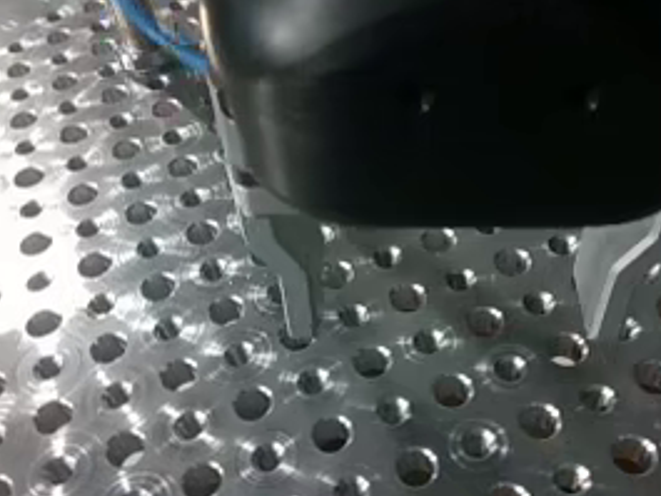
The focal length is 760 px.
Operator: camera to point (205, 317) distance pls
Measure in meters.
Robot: It's about 0.190 m away.
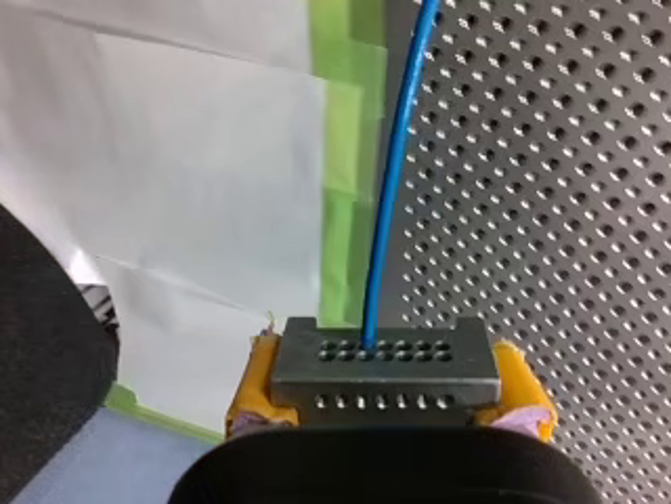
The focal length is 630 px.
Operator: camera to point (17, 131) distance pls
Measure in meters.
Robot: It's about 0.595 m away.
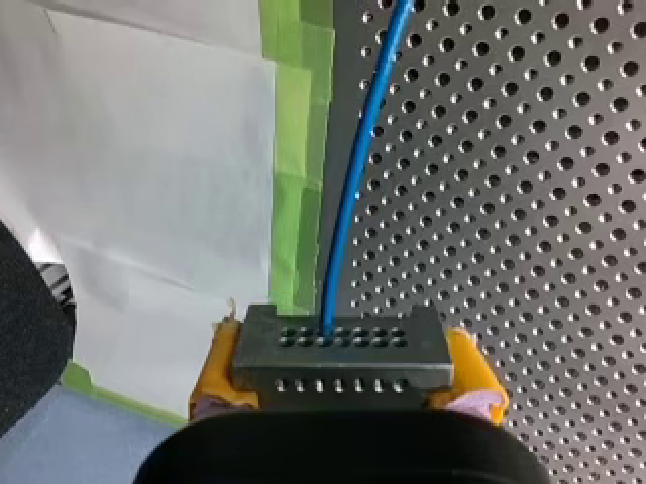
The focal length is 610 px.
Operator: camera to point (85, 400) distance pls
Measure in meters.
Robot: It's about 0.769 m away.
